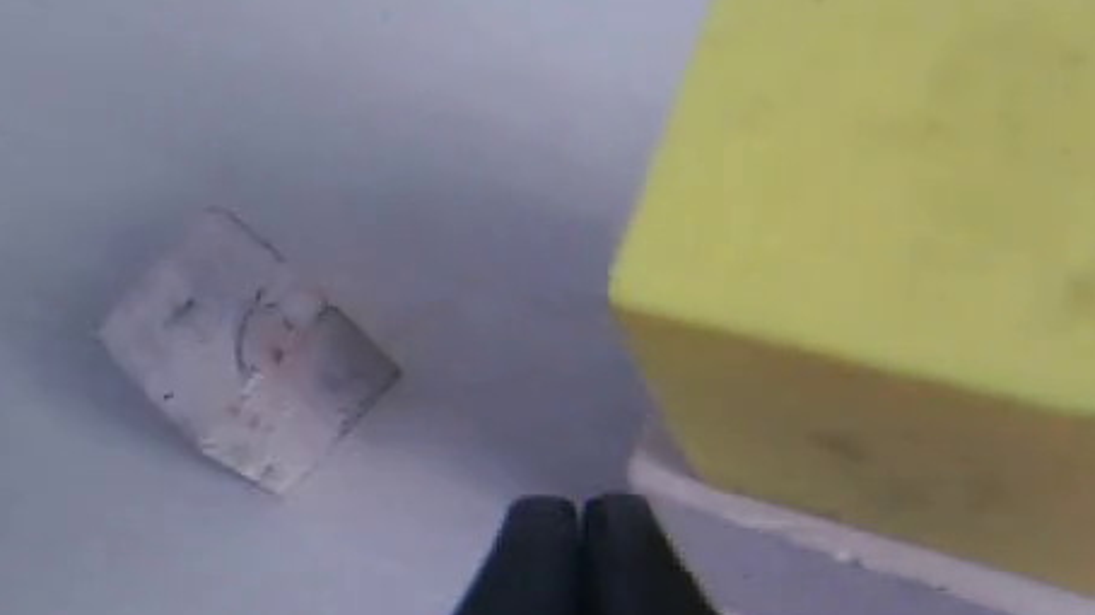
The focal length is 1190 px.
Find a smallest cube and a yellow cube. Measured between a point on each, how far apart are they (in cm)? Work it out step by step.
Smallest cube: at (223, 331), depth ≈ 24.9 cm
Yellow cube: at (980, 271), depth ≈ 10.3 cm
Gap in the image plane ≈ 10.8 cm
Depth gap = 24.9 - 10.3 = 14.6 cm
Total distance = √(gap in the image plane² + depth gap²) = √(10.8² + 14.6²) = 18.2 cm
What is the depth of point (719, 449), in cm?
14.4
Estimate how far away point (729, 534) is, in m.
0.170
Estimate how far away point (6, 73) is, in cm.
35.6
